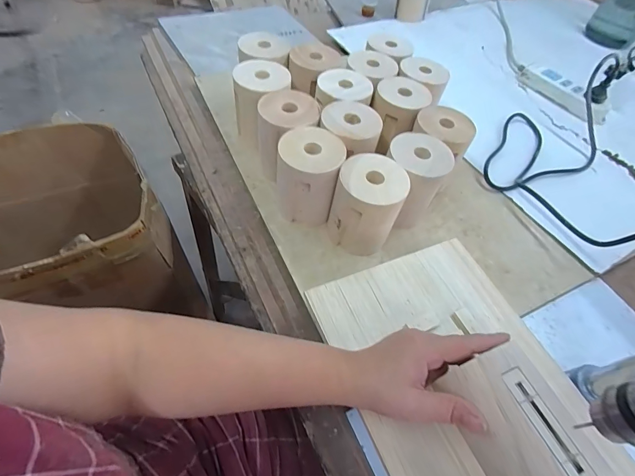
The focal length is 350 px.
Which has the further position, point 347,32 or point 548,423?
point 347,32

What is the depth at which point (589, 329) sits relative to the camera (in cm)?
42.4

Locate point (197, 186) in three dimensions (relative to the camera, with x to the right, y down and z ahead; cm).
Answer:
(-18.9, -8.1, 54.8)

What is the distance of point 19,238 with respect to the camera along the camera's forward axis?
66.0 centimetres

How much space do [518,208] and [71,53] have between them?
224.9 centimetres

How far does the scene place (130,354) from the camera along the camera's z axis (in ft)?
0.836

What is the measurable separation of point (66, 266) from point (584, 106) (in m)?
0.883

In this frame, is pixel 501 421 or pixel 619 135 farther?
pixel 619 135

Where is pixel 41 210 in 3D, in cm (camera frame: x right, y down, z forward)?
(-51.3, -5.2, 64.8)

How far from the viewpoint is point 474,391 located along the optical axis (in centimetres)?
26.2

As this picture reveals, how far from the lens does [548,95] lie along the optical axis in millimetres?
685

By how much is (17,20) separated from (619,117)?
2610mm

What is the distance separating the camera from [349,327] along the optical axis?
364 mm

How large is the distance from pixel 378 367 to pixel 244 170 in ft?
1.105

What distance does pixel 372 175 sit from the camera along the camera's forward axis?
0.390 metres

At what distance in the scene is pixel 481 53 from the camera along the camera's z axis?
2.513 feet

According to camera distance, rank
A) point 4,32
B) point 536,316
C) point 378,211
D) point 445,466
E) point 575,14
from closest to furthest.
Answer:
point 445,466, point 378,211, point 536,316, point 575,14, point 4,32

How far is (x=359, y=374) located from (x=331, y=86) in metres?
0.381

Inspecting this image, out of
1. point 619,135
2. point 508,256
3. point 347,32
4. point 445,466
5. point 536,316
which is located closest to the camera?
point 445,466

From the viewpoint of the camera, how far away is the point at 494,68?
72.9 centimetres

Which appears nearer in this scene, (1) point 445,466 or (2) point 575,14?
(1) point 445,466

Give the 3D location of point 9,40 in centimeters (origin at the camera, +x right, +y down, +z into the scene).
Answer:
(-161.9, -103.9, 183.1)

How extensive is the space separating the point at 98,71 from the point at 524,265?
2.202 m
